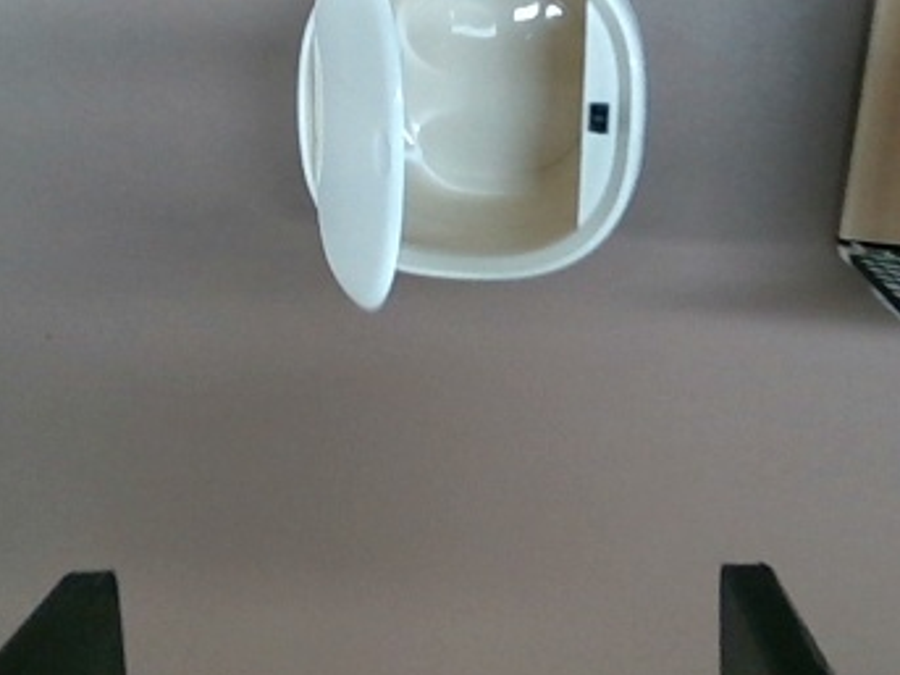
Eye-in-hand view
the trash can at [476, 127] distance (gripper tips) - 15 inches
